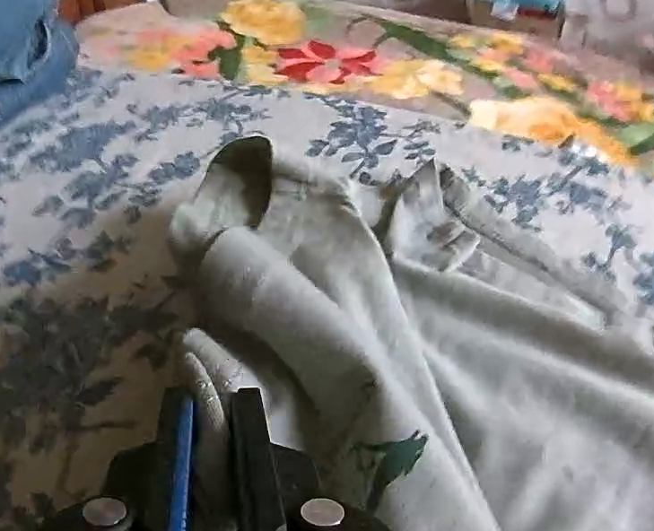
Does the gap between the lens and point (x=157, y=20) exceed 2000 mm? No.
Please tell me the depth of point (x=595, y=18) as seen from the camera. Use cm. 157.2 cm.
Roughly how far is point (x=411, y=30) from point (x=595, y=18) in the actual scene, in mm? 890 mm.
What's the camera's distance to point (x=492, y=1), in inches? 60.6 in.
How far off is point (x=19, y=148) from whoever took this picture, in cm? 35.5 cm.
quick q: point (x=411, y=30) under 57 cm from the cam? No.
